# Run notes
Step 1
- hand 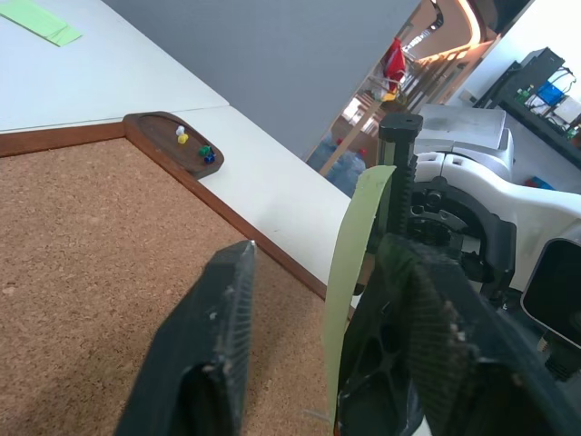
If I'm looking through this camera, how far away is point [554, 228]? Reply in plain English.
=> It's roughly 14.8 cm from the lens.
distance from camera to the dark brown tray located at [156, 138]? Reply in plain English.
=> That's 34.3 cm.
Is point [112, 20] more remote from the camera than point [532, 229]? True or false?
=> true
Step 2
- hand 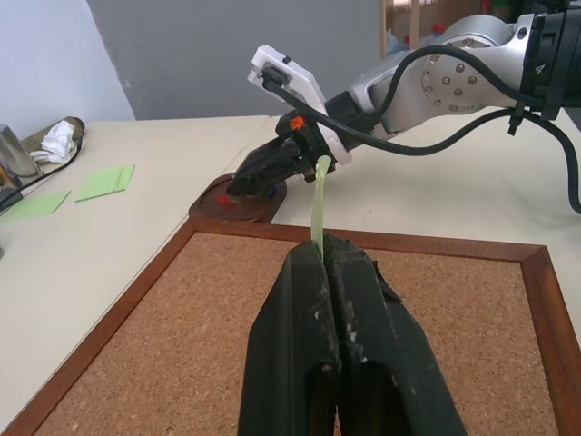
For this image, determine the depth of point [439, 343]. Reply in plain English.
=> Point [439, 343] sits about 20.3 cm away.
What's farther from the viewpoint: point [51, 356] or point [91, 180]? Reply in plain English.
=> Point [91, 180].
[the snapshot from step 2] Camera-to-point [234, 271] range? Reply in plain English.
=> Looks like 28.0 cm.
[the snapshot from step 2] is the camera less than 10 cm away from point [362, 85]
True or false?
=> false
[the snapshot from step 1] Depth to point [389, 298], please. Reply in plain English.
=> The camera is 9.0 cm from point [389, 298].
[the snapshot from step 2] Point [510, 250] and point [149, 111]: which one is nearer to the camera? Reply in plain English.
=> The closer one is point [510, 250].
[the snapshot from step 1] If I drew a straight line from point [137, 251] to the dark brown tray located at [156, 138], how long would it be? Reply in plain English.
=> ~16.3 cm
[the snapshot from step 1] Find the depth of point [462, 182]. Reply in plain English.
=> 15.8 cm or so.
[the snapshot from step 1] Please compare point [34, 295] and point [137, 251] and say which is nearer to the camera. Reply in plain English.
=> The nearer one is point [34, 295].
